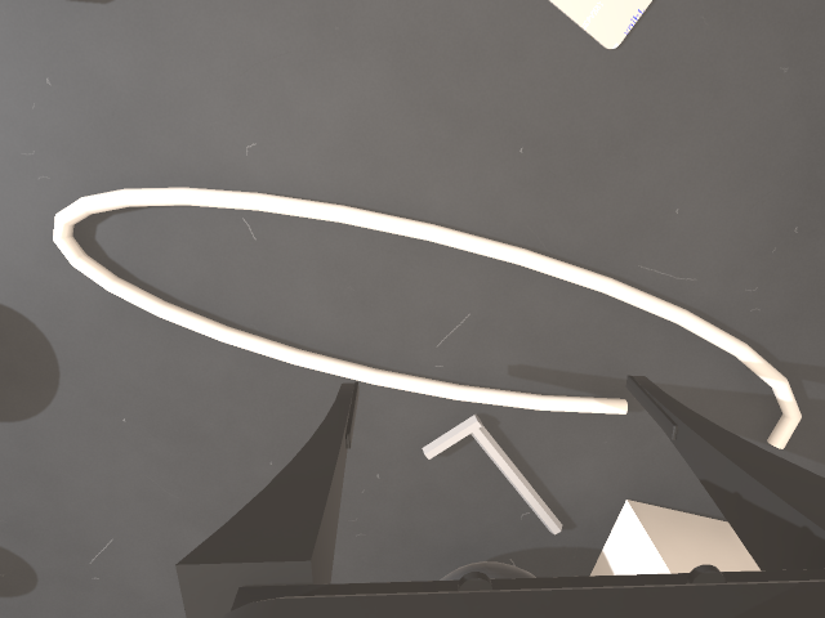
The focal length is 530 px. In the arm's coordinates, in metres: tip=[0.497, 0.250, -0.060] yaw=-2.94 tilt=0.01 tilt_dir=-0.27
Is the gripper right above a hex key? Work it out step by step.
Hex key: pixel (500, 461)
Spot straight below the gripper: (478, 340)
Offset right in the image ≈ 0.010 m
Offset up in the image ≈ -0.048 m
Image right, in the arm's axes = (cos(yaw), sin(yaw)) = (cos(-2.94), sin(-2.94)) = (-0.980, -0.200)
Image up, in the arm's axes = (-sin(yaw), cos(yaw)) = (0.200, -0.980)
Move = offset right × image right + offset up × image up = 0.010 × (-0.980, -0.200) + (-0.048) × (0.200, -0.980) = (-0.019, 0.045) m
Goal = tip + move = (0.497, 0.250) + (-0.019, 0.045) = (0.478, 0.295) m
Length of the move = √((-0.019)² + 0.045²) = 0.049 m
Lined up (within 0.02 m)? 0.049 ≥ 0.02, so no
